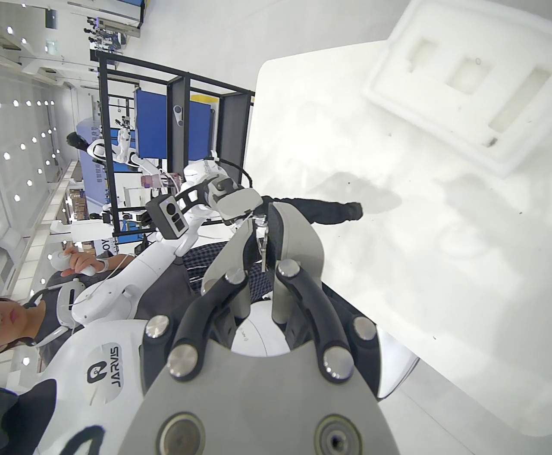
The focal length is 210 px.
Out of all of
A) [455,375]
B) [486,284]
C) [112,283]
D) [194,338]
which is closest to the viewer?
[194,338]

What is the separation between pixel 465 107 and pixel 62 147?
765.1 centimetres

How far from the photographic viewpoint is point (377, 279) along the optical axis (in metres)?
0.481

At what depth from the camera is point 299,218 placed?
11.4 centimetres

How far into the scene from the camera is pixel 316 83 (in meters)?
0.554

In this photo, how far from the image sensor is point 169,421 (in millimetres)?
46

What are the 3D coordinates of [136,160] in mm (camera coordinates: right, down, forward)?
(-1537, -691, 2389)

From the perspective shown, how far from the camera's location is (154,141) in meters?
1.941

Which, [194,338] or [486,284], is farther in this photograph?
[486,284]

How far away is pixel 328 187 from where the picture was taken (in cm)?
56.4

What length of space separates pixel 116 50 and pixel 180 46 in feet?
11.738

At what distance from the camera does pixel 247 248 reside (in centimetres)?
10.9

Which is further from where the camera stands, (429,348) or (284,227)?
(429,348)

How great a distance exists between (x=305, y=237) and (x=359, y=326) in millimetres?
48

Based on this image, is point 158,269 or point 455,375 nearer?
point 455,375

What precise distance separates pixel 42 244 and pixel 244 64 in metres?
6.152

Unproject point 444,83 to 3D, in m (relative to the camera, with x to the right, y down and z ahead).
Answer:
(0.302, -0.232, 0.317)

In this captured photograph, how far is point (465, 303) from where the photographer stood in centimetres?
34.8

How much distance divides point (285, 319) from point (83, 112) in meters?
7.506

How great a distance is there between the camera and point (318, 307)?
7.0cm

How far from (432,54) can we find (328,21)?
3.887 feet

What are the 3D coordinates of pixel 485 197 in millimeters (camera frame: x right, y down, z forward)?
(369, -38, 316)

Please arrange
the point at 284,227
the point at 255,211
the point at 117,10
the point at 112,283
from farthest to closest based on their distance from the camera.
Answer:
the point at 117,10, the point at 112,283, the point at 255,211, the point at 284,227
